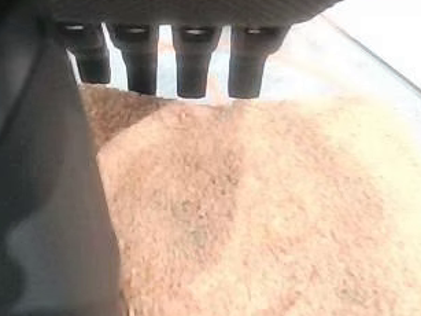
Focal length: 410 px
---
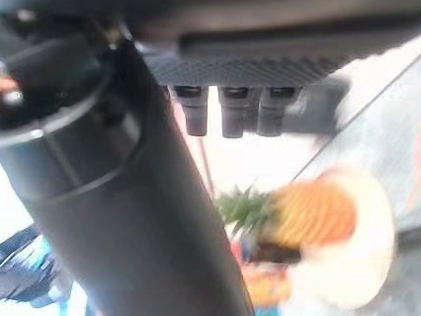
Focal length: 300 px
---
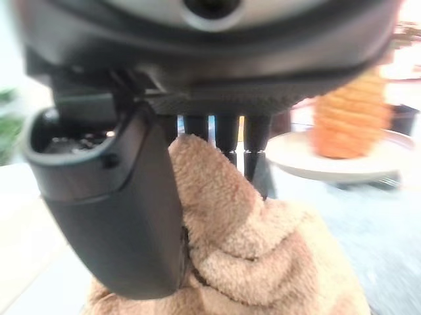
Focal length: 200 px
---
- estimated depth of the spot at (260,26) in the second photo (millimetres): 50
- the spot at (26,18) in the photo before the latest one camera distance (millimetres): 46
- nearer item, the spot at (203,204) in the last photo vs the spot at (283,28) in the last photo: spot at (283,28) in the last photo
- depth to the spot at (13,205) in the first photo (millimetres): 60
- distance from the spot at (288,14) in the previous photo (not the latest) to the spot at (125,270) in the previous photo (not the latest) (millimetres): 58
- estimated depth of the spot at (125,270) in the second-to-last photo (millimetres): 63
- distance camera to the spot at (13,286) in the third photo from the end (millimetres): 66
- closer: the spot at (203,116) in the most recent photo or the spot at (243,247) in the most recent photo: spot at (243,247) in the most recent photo
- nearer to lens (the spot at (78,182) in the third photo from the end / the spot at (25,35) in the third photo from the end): spot at (25,35) in the third photo from the end
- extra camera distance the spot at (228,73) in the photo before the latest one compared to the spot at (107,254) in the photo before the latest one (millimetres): 22
